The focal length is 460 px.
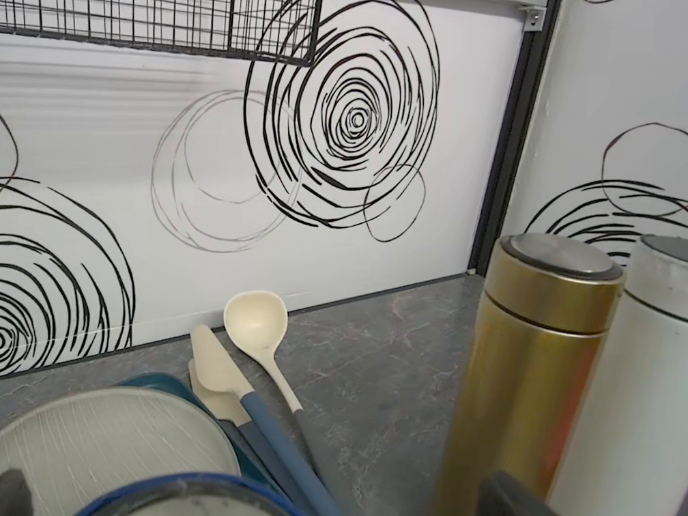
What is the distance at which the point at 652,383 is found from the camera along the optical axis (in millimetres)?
308

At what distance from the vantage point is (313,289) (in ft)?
2.237

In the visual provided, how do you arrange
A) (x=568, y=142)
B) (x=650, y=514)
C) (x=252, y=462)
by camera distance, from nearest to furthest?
(x=650, y=514) → (x=252, y=462) → (x=568, y=142)

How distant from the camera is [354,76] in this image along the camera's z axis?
23.62 inches

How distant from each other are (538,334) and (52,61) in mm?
448

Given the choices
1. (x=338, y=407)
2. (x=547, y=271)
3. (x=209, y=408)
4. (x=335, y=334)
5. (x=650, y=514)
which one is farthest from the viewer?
(x=335, y=334)

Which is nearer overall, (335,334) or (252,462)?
(252,462)

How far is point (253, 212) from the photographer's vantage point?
57.8 cm

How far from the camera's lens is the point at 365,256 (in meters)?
0.726

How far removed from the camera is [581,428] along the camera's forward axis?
346 mm

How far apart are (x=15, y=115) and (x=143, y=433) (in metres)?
0.304

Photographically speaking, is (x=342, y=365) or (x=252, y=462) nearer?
(x=252, y=462)

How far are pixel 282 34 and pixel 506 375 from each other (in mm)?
418

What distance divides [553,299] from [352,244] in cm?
45.1

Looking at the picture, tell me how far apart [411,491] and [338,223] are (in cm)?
35.4

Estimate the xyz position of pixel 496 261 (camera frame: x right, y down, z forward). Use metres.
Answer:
(0.083, 0.001, 0.284)

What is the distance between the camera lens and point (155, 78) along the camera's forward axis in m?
0.449

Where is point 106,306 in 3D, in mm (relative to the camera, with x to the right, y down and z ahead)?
(-277, 54, 497)

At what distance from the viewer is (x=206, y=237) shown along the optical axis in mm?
549

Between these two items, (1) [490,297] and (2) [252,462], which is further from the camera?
(2) [252,462]

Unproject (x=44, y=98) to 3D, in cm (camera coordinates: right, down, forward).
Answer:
(-29.1, -14.5, 39.0)

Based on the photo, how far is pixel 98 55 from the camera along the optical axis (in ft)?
1.339

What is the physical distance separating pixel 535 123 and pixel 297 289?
463 mm
